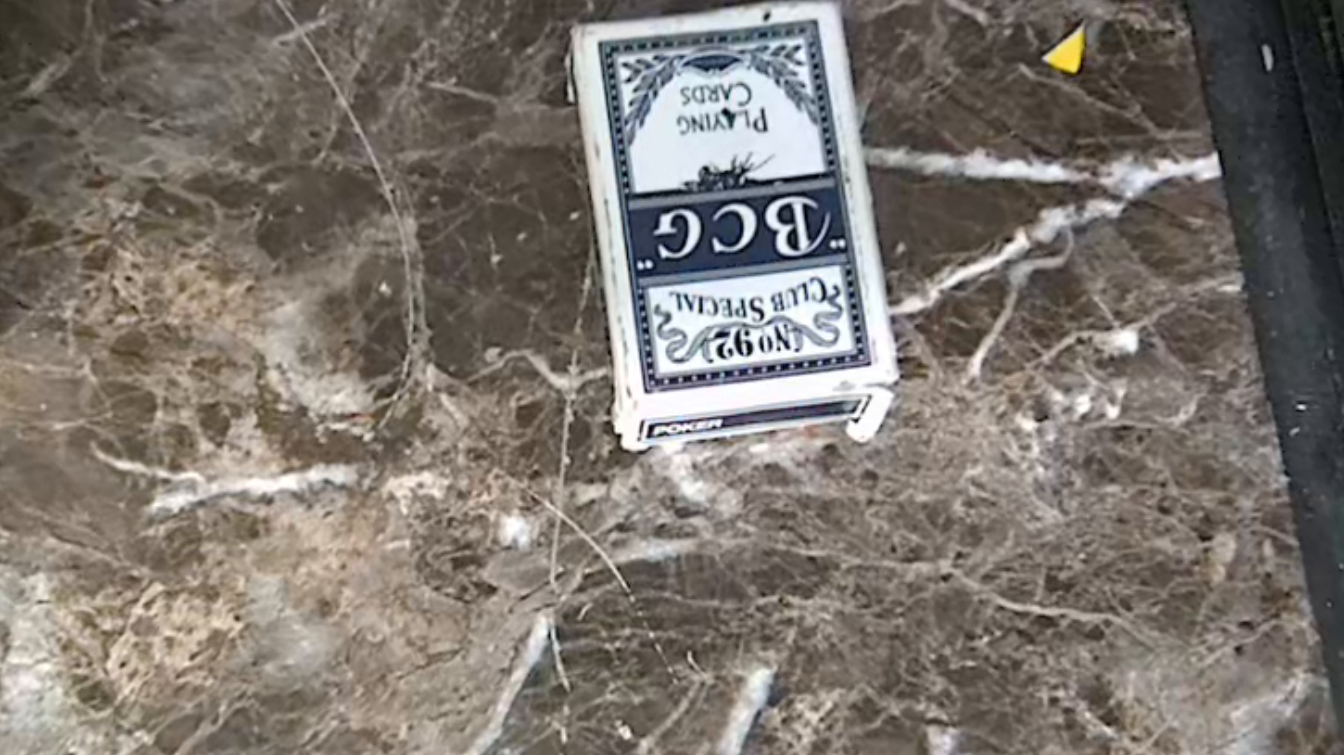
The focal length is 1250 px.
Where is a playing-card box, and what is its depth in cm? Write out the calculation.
Pixel: (729, 193)
Edge pixels: (709, 13), (760, 429)
Size in pixels = sqrt((760 - 709)^2 + (429 - 13)^2) = 419 px
Actual size: about 9.4 cm
Distance from the camera = focal length * actual size / size in pixels = 1250 * 9.4 / 419 = 28.0 cm
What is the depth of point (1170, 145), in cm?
32.6
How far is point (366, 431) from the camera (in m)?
0.298
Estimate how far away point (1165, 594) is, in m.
0.308
